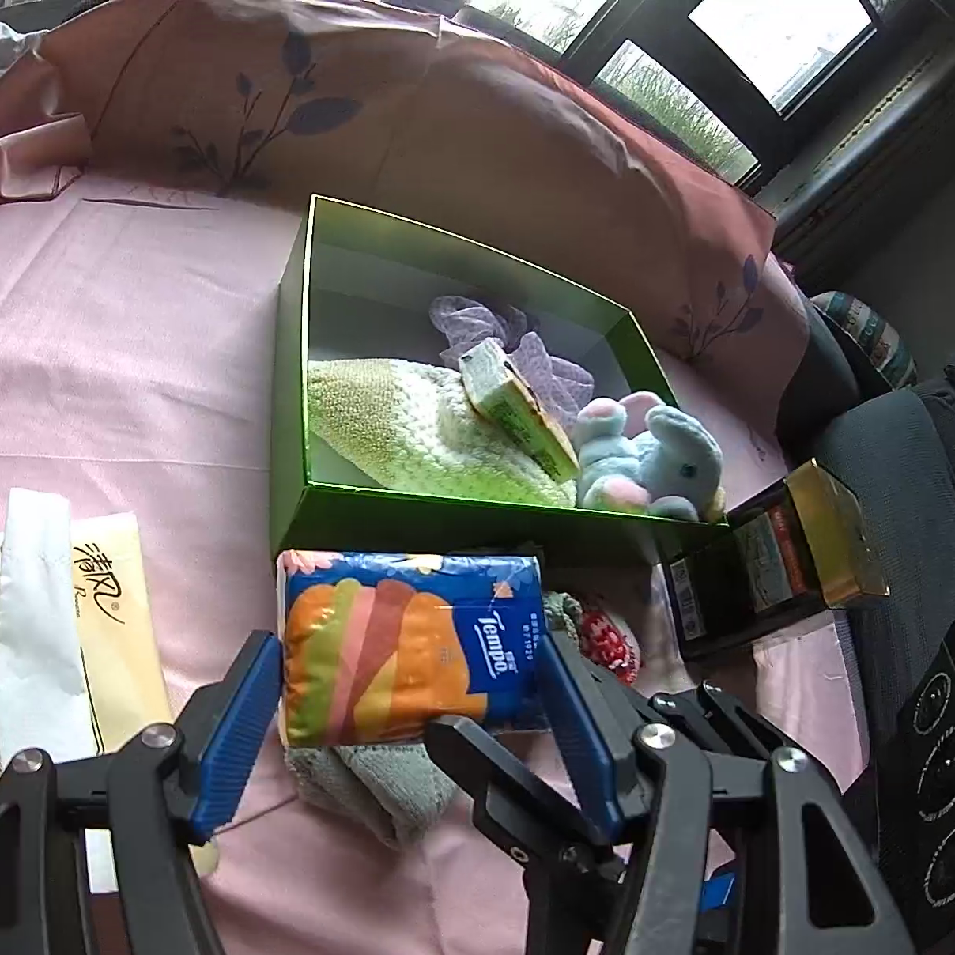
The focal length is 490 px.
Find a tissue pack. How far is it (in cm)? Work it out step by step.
Pixel: (391, 640)
Edges: (410, 555), (414, 737)
Span in the image = √((414 - 410)² + (737 - 555)²) = 182 px
Actual span ≈ 4.6 cm
Depth = focal length · actual span / span in the image = 490 · 4.6 / 182 = 12.4 cm
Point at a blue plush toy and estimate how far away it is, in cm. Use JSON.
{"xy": [663, 469], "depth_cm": 25.5}
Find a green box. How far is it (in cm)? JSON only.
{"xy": [365, 273], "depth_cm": 29.3}
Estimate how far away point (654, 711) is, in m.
0.124
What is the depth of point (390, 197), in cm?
38.8
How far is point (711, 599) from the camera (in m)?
0.288
